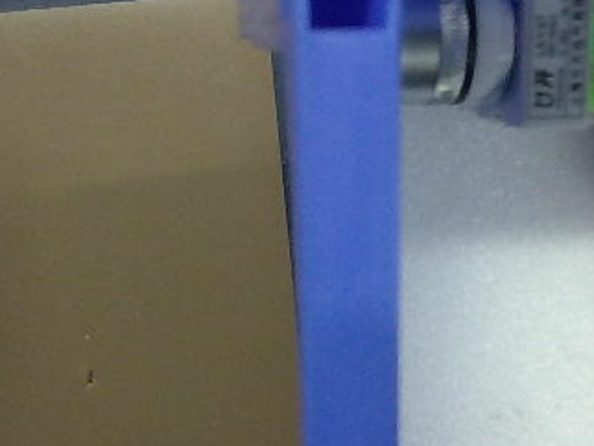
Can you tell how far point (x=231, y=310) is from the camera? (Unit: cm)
35.4 centimetres.
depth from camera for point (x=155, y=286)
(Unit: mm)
353 millimetres.
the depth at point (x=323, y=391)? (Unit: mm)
102 millimetres.
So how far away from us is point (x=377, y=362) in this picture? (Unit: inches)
4.0 inches.
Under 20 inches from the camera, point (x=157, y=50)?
Yes.
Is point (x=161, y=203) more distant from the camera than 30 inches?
No.
